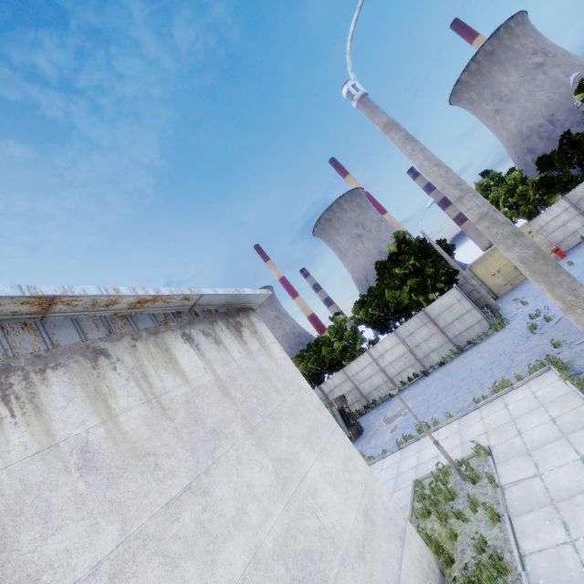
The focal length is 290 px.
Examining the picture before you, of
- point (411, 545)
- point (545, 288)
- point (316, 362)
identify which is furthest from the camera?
point (316, 362)

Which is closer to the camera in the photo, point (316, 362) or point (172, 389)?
point (172, 389)

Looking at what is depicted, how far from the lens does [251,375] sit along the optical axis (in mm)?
6727

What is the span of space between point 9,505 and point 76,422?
3.20ft

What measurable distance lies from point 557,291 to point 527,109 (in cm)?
10538

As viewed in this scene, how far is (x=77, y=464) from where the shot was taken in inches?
140

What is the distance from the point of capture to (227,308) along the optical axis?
25.6 ft

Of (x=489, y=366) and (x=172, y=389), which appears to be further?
(x=489, y=366)

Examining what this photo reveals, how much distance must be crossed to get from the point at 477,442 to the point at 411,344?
44.2 feet

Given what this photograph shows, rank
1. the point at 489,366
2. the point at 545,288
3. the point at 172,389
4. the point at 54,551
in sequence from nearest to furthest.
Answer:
the point at 54,551, the point at 545,288, the point at 172,389, the point at 489,366

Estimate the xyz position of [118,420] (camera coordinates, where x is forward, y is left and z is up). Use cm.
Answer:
(420, 250, -184)

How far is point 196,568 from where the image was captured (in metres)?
3.69

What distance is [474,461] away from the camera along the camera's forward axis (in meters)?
9.53

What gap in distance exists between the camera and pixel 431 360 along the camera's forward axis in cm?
2202

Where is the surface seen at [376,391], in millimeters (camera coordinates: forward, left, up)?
(24000, -6938, -8212)

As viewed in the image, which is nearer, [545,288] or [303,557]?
[545,288]

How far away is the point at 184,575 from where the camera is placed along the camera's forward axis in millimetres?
3568

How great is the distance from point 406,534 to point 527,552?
2.33 m

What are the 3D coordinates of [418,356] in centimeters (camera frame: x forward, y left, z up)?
(2244, -971, -494)

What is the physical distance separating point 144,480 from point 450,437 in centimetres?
1193

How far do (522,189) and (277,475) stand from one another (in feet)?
129

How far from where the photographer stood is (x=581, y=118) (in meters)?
69.5

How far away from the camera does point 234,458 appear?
506 centimetres
